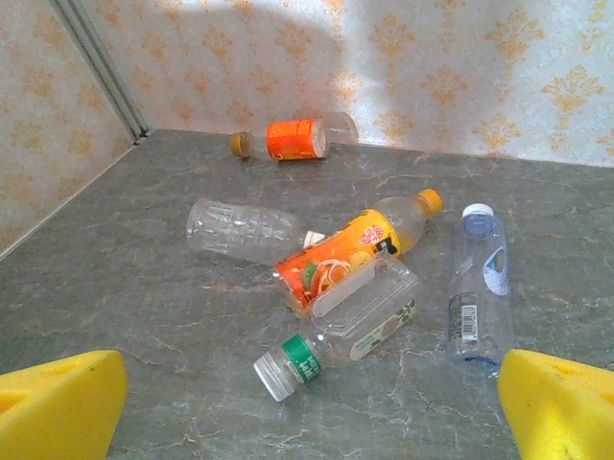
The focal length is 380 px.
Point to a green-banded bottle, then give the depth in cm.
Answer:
[336, 331], 31.8 cm

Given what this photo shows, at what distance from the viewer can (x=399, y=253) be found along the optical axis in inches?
15.74

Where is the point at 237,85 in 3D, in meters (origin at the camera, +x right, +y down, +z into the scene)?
(-0.125, -0.241, 0.638)

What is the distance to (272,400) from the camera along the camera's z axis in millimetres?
340

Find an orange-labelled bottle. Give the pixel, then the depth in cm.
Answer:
(350, 251), 37.4 cm

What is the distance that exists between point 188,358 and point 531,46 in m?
0.507

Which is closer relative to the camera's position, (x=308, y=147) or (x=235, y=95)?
(x=308, y=147)

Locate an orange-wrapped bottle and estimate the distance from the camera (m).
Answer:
(298, 139), 0.552 m

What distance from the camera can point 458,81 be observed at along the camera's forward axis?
1.569ft

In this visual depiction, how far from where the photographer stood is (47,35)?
2.126 ft

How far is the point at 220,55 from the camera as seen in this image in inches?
24.02

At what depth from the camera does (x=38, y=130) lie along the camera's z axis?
2.182 feet

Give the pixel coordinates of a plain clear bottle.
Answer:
(241, 231)

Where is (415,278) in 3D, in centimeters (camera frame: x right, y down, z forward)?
(9.4, 4.6, 33.4)

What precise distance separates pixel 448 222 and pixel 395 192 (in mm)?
87

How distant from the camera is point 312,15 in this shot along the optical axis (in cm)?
50.0

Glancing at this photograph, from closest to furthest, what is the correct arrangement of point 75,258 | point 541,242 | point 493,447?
point 493,447 → point 541,242 → point 75,258

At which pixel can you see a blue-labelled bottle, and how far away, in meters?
(479, 278), 0.334 meters

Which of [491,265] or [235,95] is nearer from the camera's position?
[491,265]

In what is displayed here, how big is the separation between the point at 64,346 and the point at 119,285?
9.0 cm

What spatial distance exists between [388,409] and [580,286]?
22.5cm

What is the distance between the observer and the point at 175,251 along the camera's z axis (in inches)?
19.84
